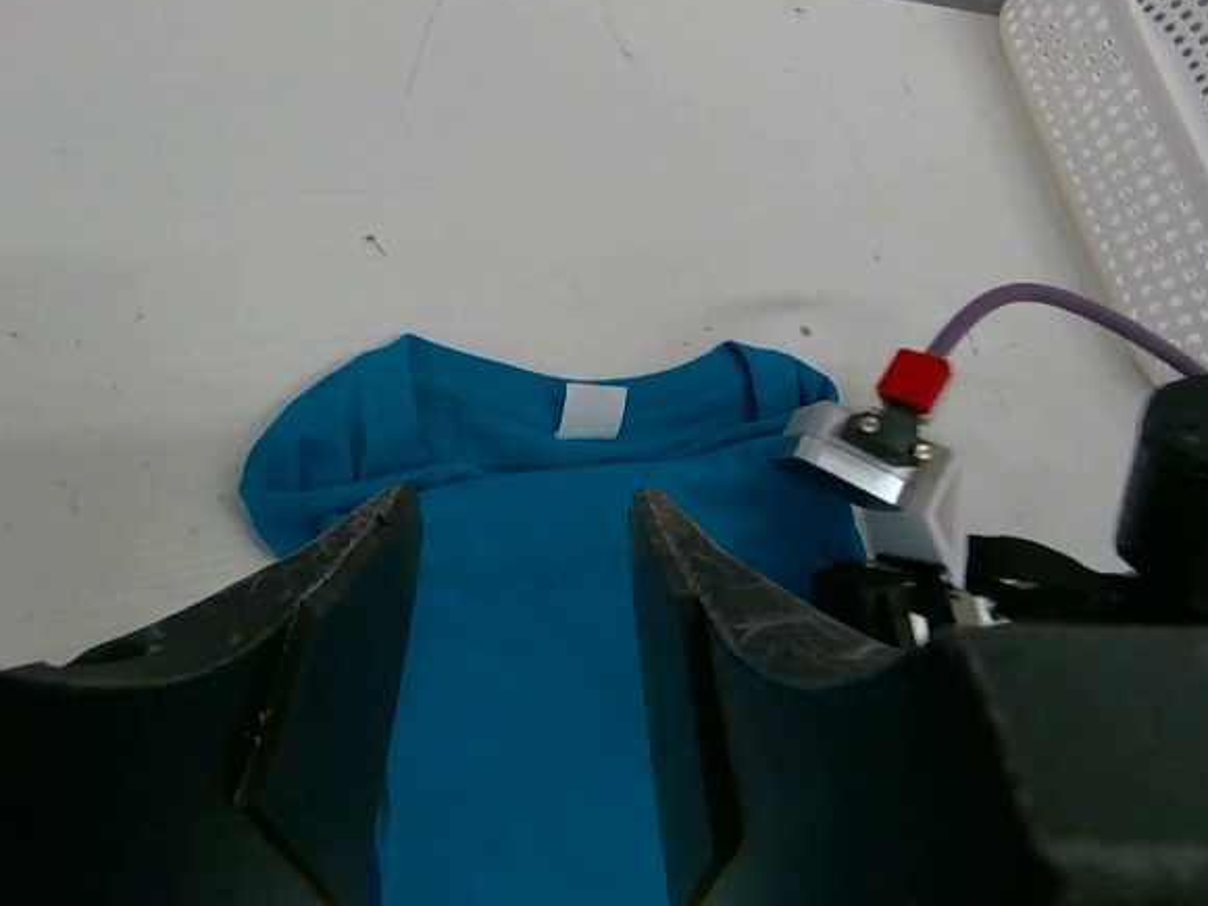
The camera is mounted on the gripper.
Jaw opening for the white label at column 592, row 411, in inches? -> Roughly 0.9 inches
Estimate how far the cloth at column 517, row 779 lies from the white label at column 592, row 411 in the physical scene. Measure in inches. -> Roughly 5.3 inches
